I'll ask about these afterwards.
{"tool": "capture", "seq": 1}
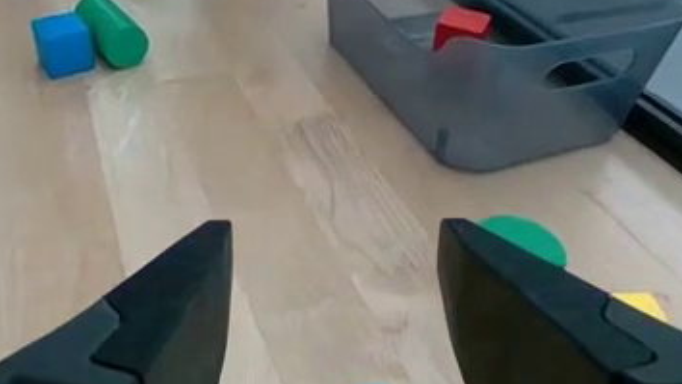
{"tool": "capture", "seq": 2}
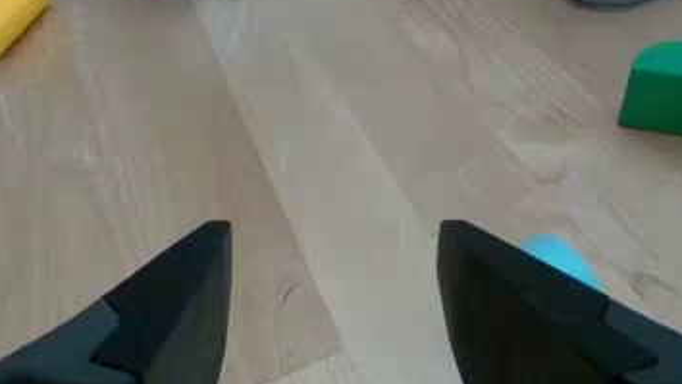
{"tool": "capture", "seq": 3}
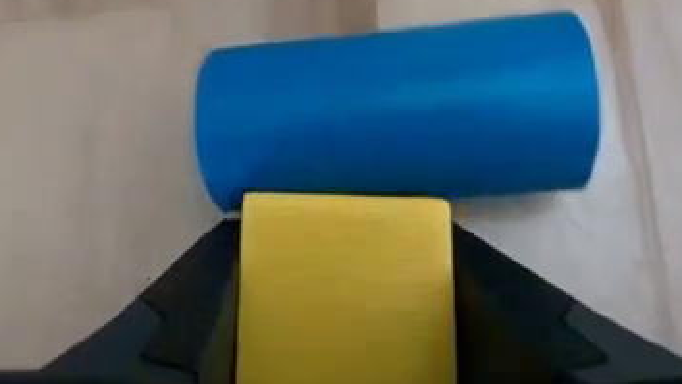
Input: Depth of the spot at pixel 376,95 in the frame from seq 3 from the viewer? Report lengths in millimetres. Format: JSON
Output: {"value_mm": 96}
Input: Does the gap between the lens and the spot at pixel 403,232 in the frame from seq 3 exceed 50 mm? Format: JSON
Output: {"value": true}
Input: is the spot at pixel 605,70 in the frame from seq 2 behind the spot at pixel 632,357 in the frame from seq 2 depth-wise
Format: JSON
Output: {"value": true}
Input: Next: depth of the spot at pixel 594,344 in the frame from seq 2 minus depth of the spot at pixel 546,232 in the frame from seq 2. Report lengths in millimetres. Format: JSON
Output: {"value_mm": -166}
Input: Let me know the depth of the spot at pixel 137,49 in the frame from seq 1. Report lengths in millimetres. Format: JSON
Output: {"value_mm": 392}
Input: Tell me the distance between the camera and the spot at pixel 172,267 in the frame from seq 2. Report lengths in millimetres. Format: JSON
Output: {"value_mm": 83}
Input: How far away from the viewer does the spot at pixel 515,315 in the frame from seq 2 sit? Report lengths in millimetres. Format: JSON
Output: {"value_mm": 81}
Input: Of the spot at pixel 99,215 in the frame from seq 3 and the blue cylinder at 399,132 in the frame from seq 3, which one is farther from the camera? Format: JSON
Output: {"value": "spot at pixel 99,215 in the frame from seq 3"}
